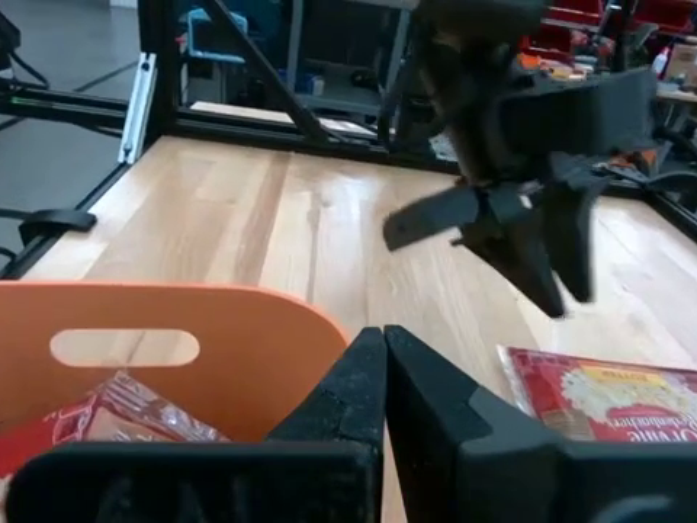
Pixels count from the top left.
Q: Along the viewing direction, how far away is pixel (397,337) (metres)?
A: 0.097 metres.
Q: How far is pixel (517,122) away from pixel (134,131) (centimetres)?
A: 47.6 centimetres.
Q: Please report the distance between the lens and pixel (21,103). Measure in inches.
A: 25.0 inches.
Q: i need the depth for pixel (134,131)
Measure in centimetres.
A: 56.8 centimetres.
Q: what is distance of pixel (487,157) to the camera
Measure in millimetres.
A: 279 millimetres.
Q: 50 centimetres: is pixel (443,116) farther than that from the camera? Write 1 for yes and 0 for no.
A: 0
